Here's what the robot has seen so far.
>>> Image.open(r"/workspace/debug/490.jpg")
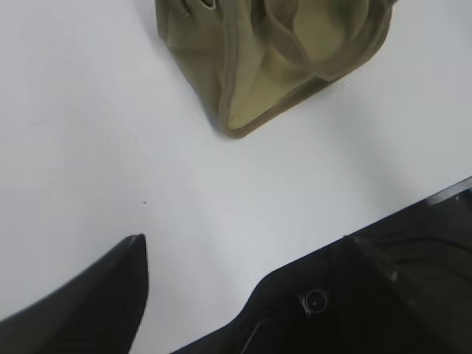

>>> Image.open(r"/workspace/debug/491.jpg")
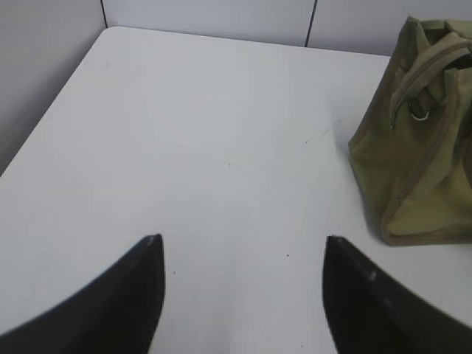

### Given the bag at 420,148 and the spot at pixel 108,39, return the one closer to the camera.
The bag at 420,148

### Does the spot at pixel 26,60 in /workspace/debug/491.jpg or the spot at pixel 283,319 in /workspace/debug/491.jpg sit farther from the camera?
The spot at pixel 26,60 in /workspace/debug/491.jpg

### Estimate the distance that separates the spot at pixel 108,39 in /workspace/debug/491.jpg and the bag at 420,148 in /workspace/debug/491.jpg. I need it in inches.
About 24.2 inches

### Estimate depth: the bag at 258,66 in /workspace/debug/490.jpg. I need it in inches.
About 13.2 inches

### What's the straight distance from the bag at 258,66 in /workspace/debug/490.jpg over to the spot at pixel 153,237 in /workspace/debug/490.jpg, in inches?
About 7.8 inches

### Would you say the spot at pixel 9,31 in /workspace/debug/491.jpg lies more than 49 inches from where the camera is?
No

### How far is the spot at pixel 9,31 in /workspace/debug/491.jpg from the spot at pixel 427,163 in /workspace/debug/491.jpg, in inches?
About 22.1 inches

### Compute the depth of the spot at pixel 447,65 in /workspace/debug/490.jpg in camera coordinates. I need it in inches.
About 17.7 inches

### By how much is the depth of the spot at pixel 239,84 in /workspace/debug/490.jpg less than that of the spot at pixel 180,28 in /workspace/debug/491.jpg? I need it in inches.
17.3 inches

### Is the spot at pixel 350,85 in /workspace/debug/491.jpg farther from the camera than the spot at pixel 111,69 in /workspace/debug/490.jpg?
Yes

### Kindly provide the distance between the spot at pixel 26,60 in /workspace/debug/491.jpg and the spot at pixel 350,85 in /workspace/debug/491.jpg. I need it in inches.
About 21.6 inches

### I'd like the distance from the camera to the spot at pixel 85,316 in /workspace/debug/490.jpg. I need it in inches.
About 3.0 inches

